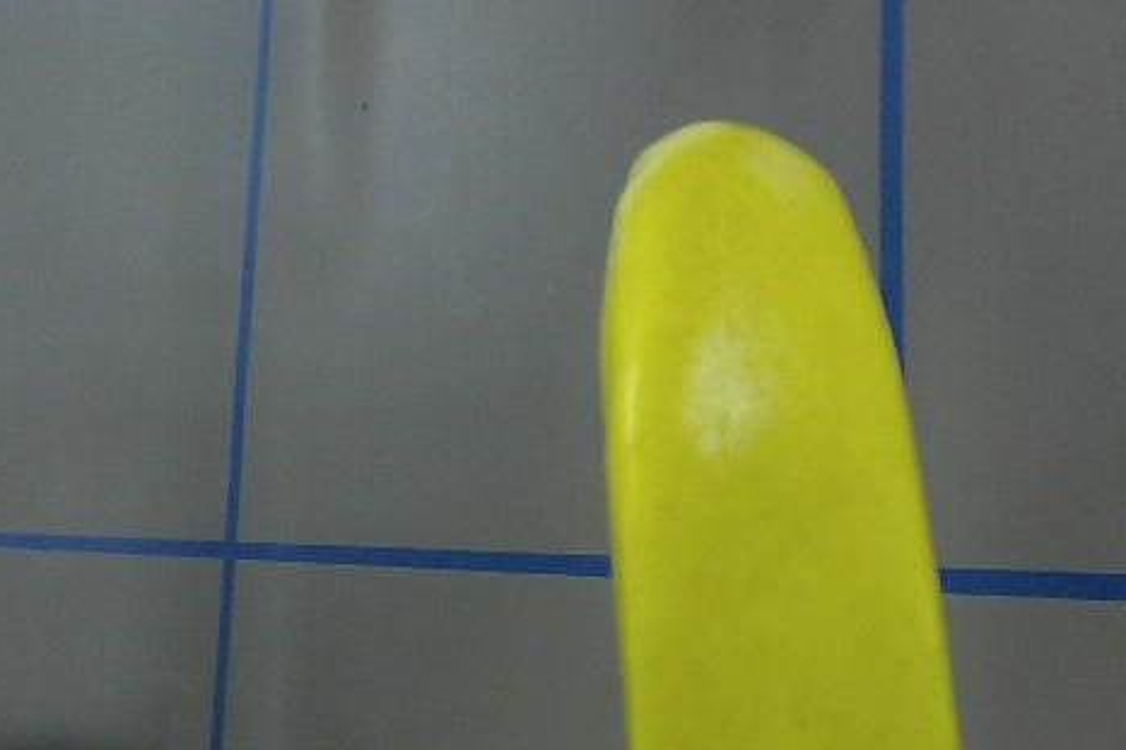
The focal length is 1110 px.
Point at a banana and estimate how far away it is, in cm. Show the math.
Position in the image: (777, 594)
Endpoints: (616, 602), (935, 572)
Size in pixels = √((935 − 616)² + (602 − 572)²) = 320 px
Actual size ≈ 3.5 cm
Distance from the camera = focal length × actual size / size in pixels = 1110 × 3.5 / 320 = 12.1 cm
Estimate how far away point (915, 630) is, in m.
0.118
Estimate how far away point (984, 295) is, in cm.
43.9
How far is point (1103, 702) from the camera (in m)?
0.404
